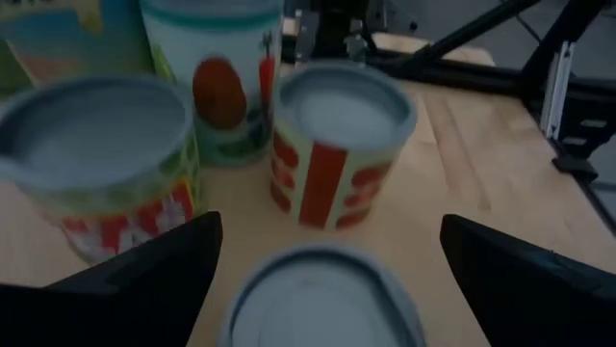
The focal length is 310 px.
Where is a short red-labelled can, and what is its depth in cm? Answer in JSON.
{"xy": [345, 116], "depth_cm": 13.5}
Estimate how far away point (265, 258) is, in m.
0.14
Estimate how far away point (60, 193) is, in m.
0.09
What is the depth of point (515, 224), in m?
0.37
